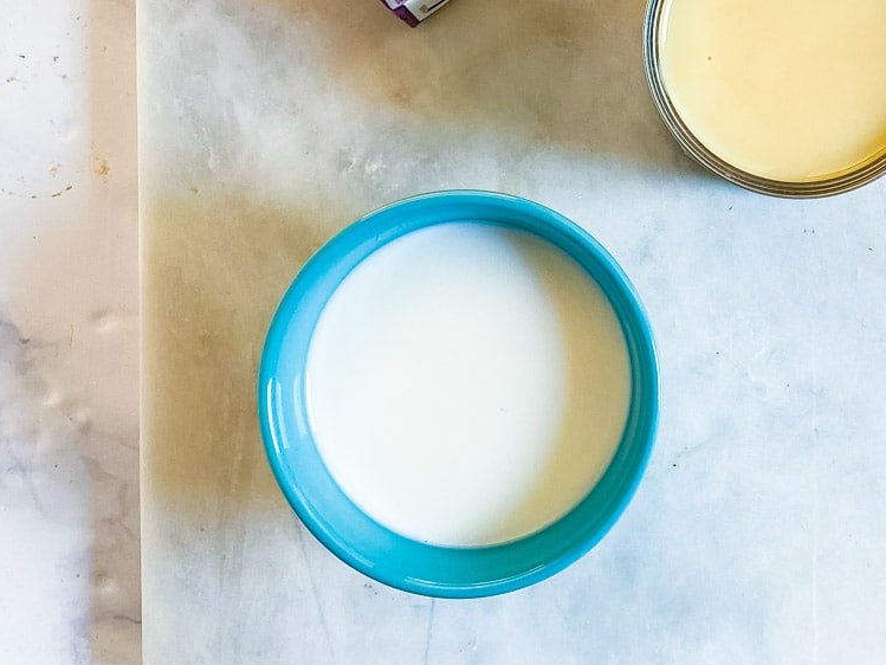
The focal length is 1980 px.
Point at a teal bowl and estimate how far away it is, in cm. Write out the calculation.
Location: (361, 525)
Opposite edges: (408, 201), (474, 596)
Span in pixels = √((474 - 408)² + (596 - 201)²) = 400 px
Real span ≈ 9.7 cm
Depth = focal length · real span / span in pixels = 1980 · 9.7 / 400 = 48.0 cm
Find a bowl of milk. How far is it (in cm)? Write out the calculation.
Location: (460, 393)
Opposite edges: (389, 583), (528, 200)
Span in pixels = √((528 - 389)² + (583 - 200)²) = 407 px
Real span ≈ 10.1 cm
Depth = focal length · real span / span in pixels = 1980 · 10.1 / 407 = 49.1 cm
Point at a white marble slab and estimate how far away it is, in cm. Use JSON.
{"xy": [554, 104], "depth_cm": 51.7}
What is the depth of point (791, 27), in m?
0.476
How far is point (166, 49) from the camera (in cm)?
51.7
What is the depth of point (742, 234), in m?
0.516
